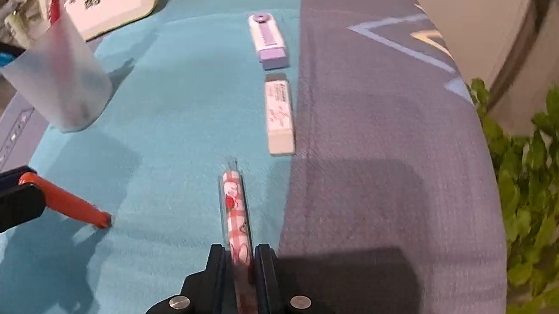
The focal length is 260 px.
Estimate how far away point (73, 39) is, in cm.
15.5
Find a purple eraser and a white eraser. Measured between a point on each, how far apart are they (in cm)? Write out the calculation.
Purple eraser: pixel (273, 58), depth ≈ 18.1 cm
White eraser: pixel (278, 99), depth ≈ 16.2 cm
Offset across the image ≈ 4.0 cm
Depth offset = 18.1 - 16.2 = 1.9 cm
Distance = √(offset across the image² + depth offset²) = √(4.0² + 1.9²) = 4.4 cm
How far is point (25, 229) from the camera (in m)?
0.17
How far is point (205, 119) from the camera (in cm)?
17.8
